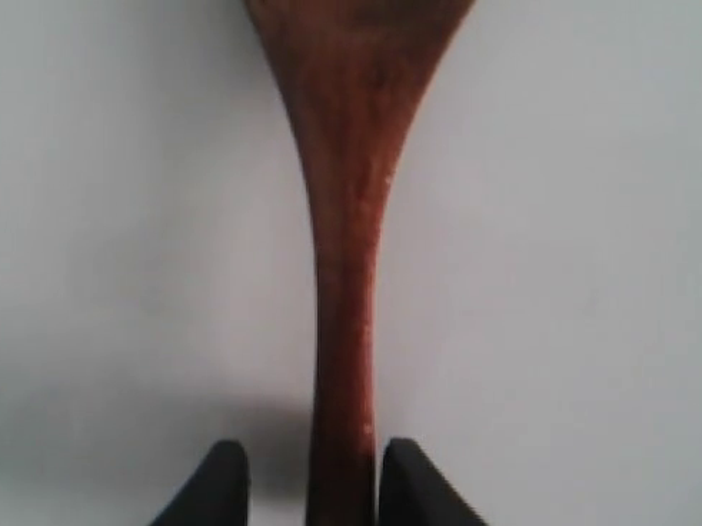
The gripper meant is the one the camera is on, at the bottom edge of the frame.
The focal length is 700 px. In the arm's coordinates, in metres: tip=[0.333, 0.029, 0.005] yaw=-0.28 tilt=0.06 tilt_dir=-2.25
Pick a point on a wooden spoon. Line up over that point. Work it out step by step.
Wooden spoon: at (355, 63)
Going straight down, the gripper lands at: (316, 499)
Error right in the picture ≈ 0.003 m
Error up in the picture ≈ 0.070 m
Picture right, in the arm's axes = (cos(yaw), sin(yaw)) = (cos(-0.28), sin(-0.28)) = (0.961, -0.276)
Picture up, in the arm's axes = (-sin(yaw), cos(yaw)) = (0.276, 0.961)
Move = error right * picture right + error up * picture up = 0.003 * (0.961, -0.276) + 0.070 * (0.276, 0.961) = (0.022, 0.066) m
Goal = tip + move = (0.333, 0.029) + (0.022, 0.066) = (0.355, 0.095) m
Distance to move = sqrt(0.022^2 + 0.066^2) = 0.070 m
Lined up to begin with (within 0.02 m)? 0.070 >= 0.02, so no
